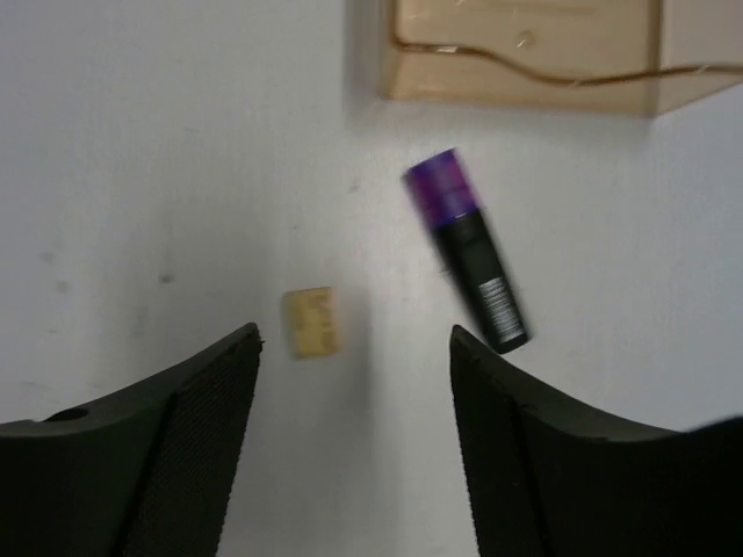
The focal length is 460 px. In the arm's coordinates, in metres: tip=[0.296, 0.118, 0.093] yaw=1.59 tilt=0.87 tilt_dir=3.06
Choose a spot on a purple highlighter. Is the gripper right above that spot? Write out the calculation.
Purple highlighter: at (437, 180)
Where the gripper would land: (339, 313)
Offset right in the image: about 0.045 m
Offset up in the image: about 0.066 m
Image right, in the arm's axes = (cos(yaw), sin(yaw)) = (cos(1.59), sin(1.59)) = (-0.019, 1.000)
Image up, in the arm's axes = (-sin(yaw), cos(yaw)) = (-1.000, -0.019)
Move = offset right * image right + offset up * image up = 0.045 * (-0.019, 1.000) + 0.066 * (-1.000, -0.019) = (-0.067, 0.044) m
Goal = tip + move = (0.296, 0.118) + (-0.067, 0.044) = (0.229, 0.162) m
Length of the move = sqrt((-0.067)^2 + 0.044^2) = 0.080 m
Lined up (within 0.02 m)? 0.080 >= 0.02, so no
